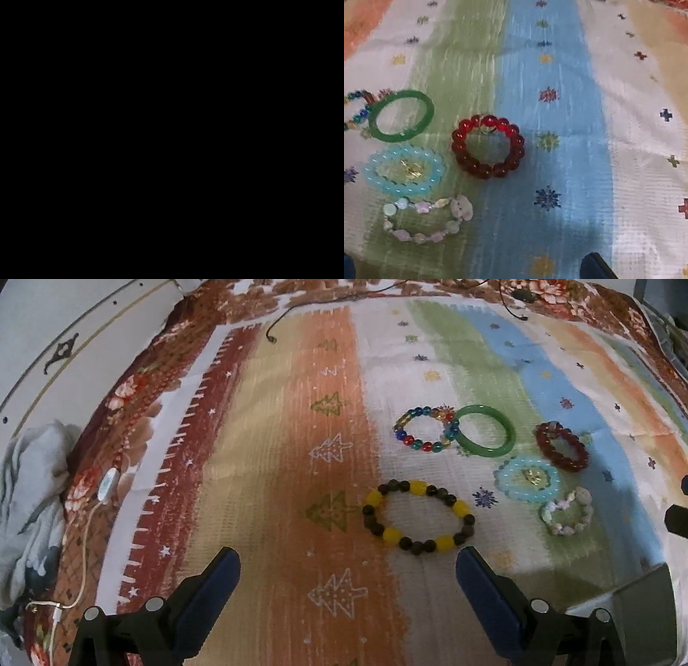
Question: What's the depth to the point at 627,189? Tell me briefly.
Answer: The point at 627,189 sits about 23.2 centimetres away.

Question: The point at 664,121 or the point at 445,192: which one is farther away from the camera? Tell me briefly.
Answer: The point at 664,121 is more distant.

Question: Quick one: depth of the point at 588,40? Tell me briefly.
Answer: The point at 588,40 sits about 36.7 centimetres away.

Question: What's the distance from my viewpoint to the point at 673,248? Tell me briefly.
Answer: That's 20.0 centimetres.

